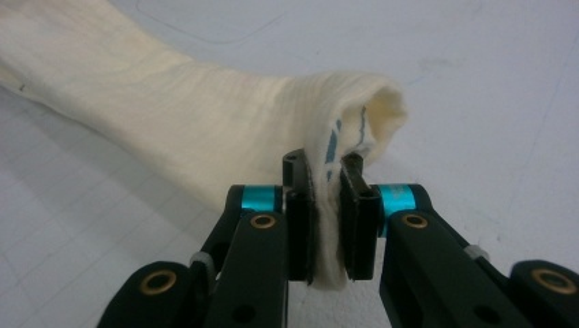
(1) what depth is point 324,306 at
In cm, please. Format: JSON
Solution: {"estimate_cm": 11.8}
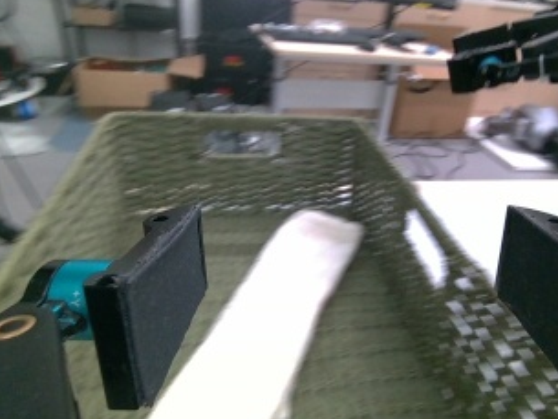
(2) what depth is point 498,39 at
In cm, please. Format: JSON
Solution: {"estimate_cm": 27.6}
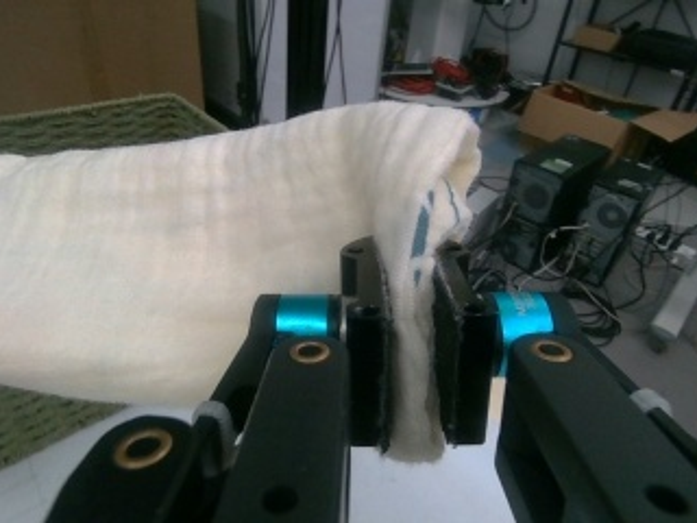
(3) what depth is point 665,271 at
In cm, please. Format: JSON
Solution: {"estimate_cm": 172.4}
